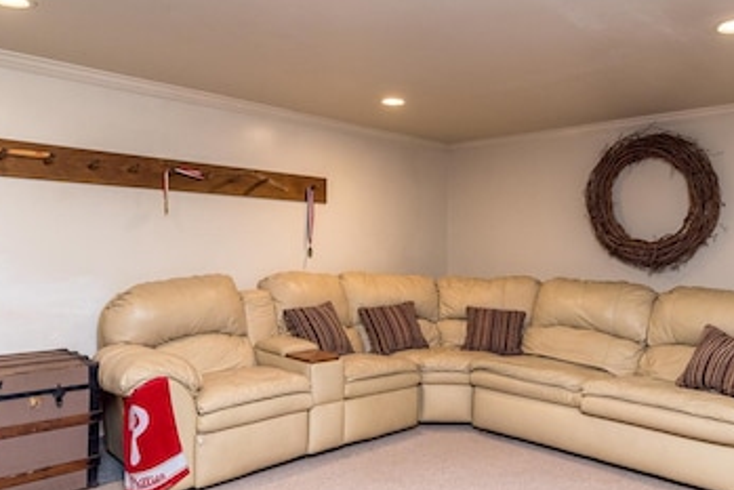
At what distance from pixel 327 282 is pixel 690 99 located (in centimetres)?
287

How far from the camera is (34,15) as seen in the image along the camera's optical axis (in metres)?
3.05

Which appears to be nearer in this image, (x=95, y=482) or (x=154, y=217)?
(x=95, y=482)

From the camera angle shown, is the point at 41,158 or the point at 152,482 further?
the point at 41,158

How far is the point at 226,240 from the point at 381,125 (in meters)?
1.66

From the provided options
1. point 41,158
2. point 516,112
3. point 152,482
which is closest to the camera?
point 152,482

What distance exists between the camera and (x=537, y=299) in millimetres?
5024

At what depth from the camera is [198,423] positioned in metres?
3.39

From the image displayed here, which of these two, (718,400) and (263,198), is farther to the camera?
(263,198)

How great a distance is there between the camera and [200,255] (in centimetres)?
457

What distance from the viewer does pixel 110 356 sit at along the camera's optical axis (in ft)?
11.6

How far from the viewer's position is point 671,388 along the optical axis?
3.61 meters

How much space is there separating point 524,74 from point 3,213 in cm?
305

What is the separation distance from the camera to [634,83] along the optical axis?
3.84 m

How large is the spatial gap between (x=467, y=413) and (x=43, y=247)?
297 centimetres

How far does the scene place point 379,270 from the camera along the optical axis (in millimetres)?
5777

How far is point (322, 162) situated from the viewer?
5.33m

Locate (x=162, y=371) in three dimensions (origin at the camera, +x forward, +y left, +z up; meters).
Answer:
(3.31, 1.02, -0.64)

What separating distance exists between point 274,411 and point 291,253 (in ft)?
5.45

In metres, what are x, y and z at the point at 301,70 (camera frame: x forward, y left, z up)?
(3.77, 0.37, 1.00)

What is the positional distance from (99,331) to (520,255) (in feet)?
11.4

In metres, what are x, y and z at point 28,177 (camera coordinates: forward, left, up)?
(3.82, 1.92, 0.38)

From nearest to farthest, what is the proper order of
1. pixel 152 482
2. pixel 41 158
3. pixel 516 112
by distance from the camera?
1. pixel 152 482
2. pixel 41 158
3. pixel 516 112
